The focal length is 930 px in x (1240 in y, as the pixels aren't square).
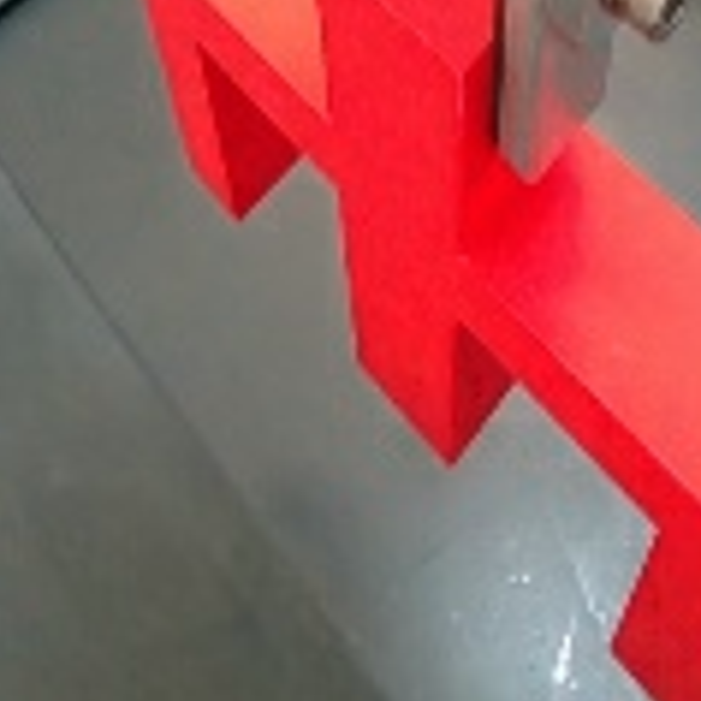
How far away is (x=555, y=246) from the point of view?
147 mm

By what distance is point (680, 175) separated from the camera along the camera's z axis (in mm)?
451

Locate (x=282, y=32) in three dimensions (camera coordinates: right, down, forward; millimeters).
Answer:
(-13, -45, 171)

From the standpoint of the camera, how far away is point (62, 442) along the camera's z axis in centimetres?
37.1

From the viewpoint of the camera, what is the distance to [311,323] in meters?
0.441

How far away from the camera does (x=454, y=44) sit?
0.124m

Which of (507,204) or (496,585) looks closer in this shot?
(507,204)

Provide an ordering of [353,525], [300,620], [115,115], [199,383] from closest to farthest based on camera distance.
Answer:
[300,620] < [353,525] < [199,383] < [115,115]

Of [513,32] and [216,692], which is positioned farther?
[216,692]

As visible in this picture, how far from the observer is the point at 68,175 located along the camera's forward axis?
19.22 inches

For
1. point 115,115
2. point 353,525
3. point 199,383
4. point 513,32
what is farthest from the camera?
point 115,115

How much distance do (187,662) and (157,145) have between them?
23.2 centimetres

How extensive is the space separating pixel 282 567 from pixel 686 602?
25.3 cm

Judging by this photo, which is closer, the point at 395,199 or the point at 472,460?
the point at 395,199

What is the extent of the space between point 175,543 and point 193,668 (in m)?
0.046

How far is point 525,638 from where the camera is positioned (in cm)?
37.7

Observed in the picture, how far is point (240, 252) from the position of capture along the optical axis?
46.0cm

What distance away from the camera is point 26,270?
435 millimetres

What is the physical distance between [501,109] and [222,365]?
12.48 inches

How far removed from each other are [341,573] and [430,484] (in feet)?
0.156

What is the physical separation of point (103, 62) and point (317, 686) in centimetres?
29.7

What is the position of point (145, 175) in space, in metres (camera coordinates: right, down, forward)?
(-0.106, -0.069, 0.483)

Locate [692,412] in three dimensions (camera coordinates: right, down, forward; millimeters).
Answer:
(51, 7, 136)
